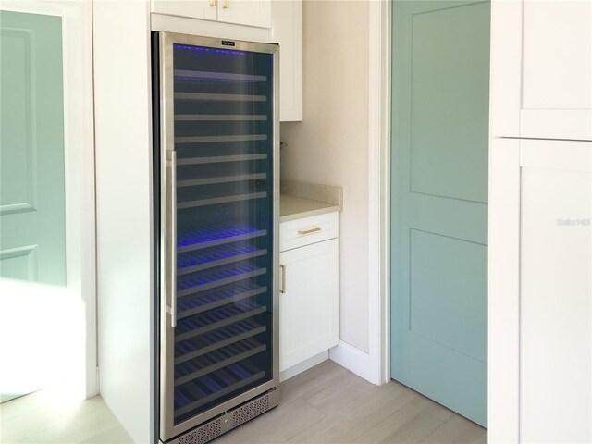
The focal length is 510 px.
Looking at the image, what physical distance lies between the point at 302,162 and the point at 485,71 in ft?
4.16

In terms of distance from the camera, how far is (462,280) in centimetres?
243

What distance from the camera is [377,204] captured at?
270 cm

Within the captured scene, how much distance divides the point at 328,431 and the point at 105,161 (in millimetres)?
1658

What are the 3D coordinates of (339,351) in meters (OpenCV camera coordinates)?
(0.26, 0.78, 3.05)

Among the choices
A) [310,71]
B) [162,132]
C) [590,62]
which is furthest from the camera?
[310,71]

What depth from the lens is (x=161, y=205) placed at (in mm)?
2039

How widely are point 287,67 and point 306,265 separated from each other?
1.14m

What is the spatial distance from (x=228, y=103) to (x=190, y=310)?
922mm

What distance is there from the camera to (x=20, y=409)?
100 inches

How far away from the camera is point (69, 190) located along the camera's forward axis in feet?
8.32

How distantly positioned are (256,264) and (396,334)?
0.93 m

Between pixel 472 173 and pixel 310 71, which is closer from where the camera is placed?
pixel 472 173

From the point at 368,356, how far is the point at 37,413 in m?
1.74

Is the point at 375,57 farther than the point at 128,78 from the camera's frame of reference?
Yes

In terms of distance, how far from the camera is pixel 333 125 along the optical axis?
2.93 m

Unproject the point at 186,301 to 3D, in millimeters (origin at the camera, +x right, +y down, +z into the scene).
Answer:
(-479, 346, 2215)

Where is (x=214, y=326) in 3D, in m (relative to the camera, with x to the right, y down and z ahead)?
(-0.37, 0.48, 2.31)

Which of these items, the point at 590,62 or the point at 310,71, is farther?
the point at 310,71

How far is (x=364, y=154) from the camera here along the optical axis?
2750mm

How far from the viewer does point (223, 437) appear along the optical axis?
2.37m

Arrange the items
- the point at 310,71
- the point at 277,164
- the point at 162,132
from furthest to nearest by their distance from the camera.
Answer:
the point at 310,71, the point at 277,164, the point at 162,132

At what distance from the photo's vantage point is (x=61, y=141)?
99.7 inches
